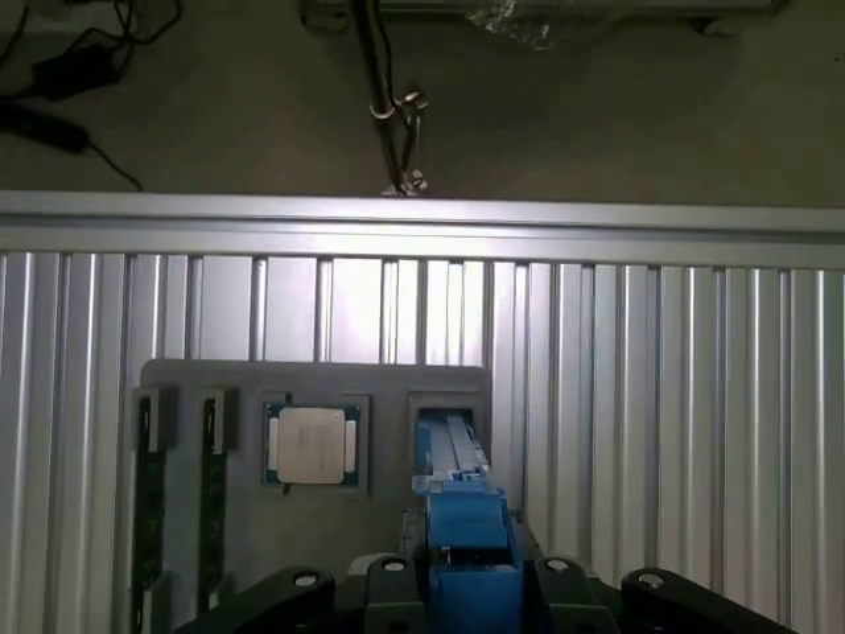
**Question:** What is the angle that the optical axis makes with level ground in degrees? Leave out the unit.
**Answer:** 87

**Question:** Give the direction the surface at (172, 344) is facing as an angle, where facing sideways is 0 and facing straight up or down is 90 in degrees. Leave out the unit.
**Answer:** 90

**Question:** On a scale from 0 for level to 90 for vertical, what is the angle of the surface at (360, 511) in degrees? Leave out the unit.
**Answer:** 1

